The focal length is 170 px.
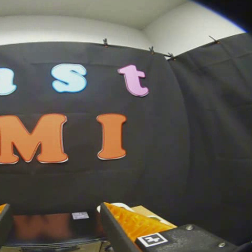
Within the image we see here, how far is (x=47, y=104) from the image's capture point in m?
0.802

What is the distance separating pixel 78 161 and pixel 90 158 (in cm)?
6.5

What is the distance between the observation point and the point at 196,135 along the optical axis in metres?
1.076

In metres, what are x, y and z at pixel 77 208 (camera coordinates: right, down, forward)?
(-0.240, 0.533, 0.841)

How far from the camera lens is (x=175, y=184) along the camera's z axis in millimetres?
1101

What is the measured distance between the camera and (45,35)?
0.895 m

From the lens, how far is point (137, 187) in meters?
0.999

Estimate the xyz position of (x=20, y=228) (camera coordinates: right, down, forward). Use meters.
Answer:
(-0.296, 0.371, 0.362)

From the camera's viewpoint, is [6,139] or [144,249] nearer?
[144,249]

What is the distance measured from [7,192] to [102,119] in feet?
2.289

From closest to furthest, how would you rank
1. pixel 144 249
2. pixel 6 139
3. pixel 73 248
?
1. pixel 144 249
2. pixel 73 248
3. pixel 6 139

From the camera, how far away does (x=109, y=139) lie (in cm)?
93.1

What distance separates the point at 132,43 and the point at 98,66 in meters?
0.449

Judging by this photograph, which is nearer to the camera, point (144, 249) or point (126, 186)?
point (144, 249)

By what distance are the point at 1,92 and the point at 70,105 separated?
1.235 ft

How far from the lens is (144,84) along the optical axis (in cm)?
105.3

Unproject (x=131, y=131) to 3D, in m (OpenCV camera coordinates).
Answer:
(0.033, 0.031, 0.990)

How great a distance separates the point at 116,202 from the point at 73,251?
628mm

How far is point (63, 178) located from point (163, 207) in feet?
2.468

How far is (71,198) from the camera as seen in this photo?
2.721 ft

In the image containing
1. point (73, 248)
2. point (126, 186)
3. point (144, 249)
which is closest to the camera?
point (144, 249)

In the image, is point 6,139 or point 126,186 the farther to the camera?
point 126,186

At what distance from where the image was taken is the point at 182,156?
3.673ft
